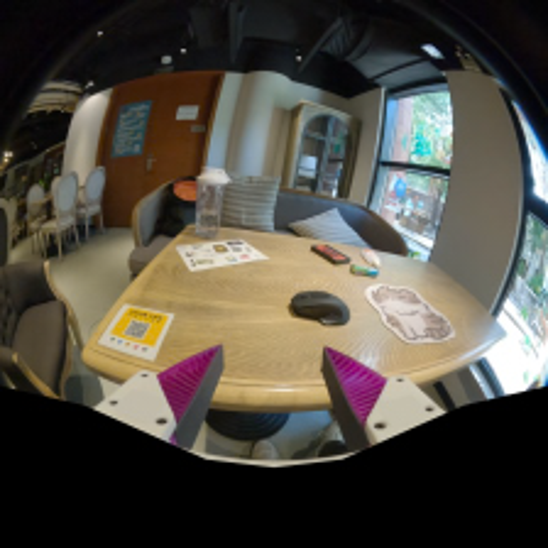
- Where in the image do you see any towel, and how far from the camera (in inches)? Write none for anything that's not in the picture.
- none
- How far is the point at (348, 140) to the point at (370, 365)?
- 107.9in
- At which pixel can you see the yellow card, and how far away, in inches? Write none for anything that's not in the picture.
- (138, 331), 10.6in
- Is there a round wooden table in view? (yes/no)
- yes
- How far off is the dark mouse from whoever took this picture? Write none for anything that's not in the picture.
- 14.5in
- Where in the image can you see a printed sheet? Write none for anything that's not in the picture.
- (221, 253)
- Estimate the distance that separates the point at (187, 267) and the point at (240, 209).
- 43.6in
